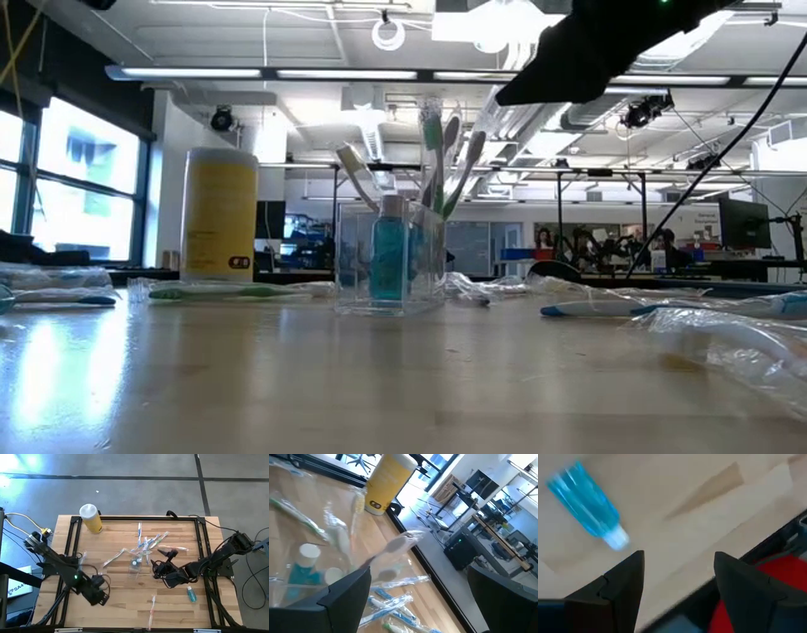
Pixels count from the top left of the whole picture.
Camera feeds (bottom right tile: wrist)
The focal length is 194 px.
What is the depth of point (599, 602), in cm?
5.2
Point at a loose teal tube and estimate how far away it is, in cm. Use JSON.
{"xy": [585, 508], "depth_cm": 19.1}
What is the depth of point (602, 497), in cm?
19.6
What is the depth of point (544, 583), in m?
0.217
